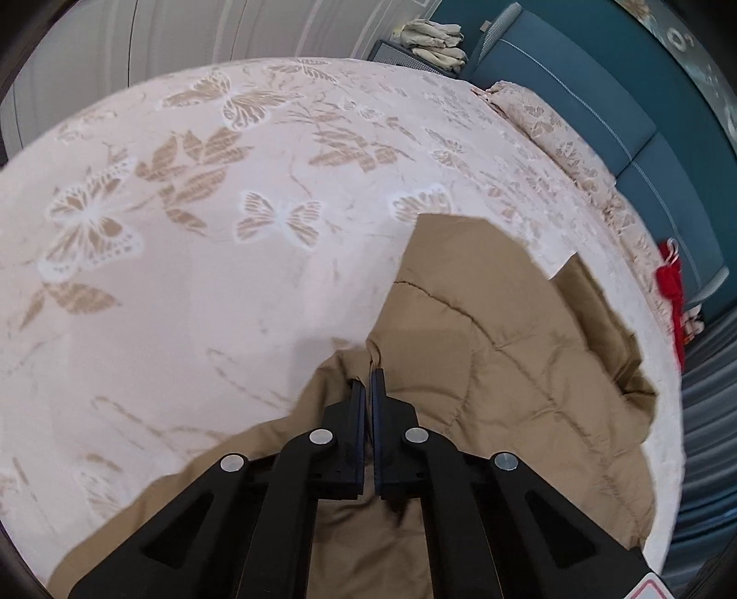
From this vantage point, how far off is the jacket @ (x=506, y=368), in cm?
Roughly 14.2cm.
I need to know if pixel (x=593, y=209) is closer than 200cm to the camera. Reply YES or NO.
YES.
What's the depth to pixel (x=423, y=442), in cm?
Roughly 7.4cm.
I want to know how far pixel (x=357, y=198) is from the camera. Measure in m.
Roughly 0.226m.
